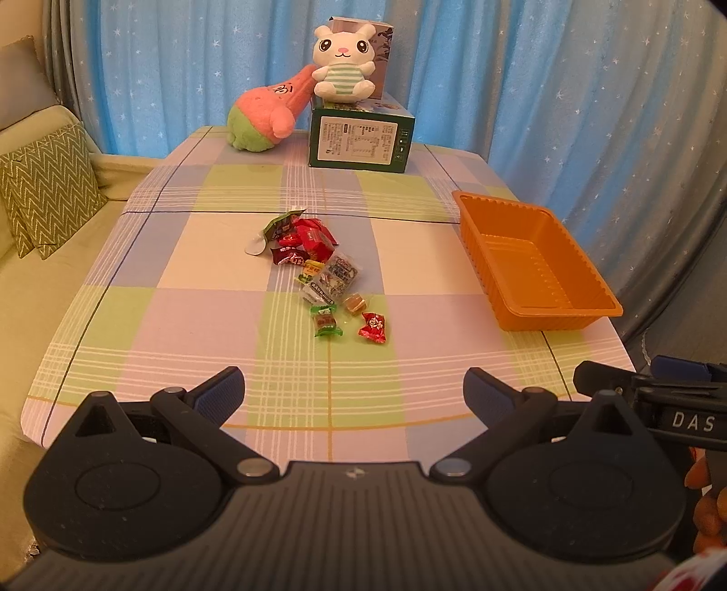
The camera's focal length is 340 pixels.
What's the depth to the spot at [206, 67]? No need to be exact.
86 centimeters
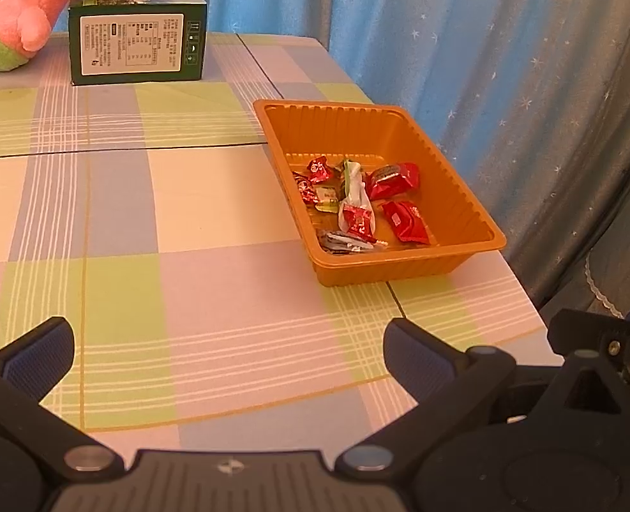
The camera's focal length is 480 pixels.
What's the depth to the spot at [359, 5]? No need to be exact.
96 centimeters
